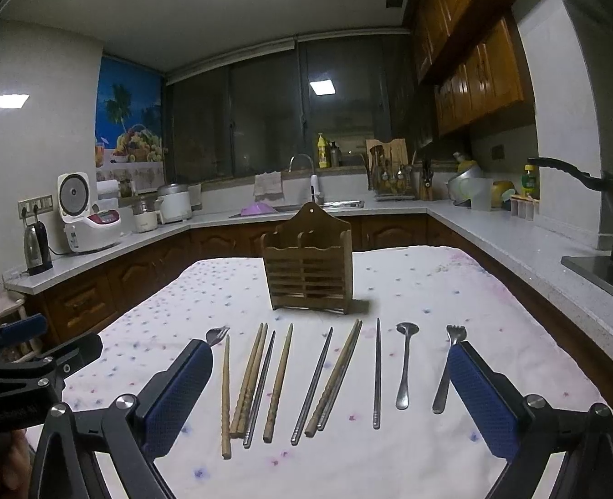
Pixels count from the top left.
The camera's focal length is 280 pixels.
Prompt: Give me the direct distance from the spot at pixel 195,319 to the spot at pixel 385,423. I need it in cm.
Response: approx 38.7 centimetres

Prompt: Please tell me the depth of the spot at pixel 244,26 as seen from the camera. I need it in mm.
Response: The spot at pixel 244,26 sits about 1642 millimetres away.

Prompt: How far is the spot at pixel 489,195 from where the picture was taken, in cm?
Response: 111.2 centimetres or so.

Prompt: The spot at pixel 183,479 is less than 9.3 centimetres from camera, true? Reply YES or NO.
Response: NO

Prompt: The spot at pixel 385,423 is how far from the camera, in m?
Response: It's about 0.226 metres away.

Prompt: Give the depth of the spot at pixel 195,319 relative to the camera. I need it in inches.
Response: That's 19.1 inches.

